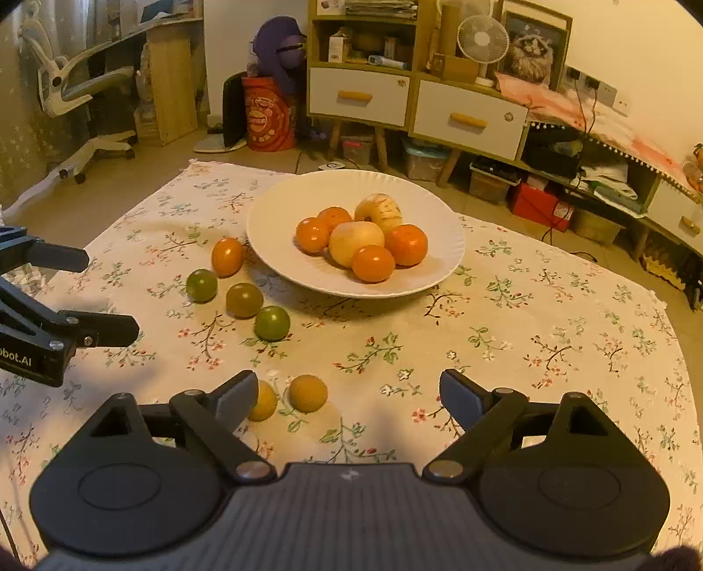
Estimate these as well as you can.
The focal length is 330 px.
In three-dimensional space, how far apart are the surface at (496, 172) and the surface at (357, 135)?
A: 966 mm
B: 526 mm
B

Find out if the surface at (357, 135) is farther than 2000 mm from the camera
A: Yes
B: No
B

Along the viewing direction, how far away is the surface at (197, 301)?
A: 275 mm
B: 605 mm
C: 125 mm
A

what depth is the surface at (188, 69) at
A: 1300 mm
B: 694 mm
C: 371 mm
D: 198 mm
A

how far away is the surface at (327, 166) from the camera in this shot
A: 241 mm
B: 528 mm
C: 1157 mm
C

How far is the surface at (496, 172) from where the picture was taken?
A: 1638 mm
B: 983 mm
B

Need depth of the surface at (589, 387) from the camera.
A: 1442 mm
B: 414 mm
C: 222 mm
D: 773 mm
C

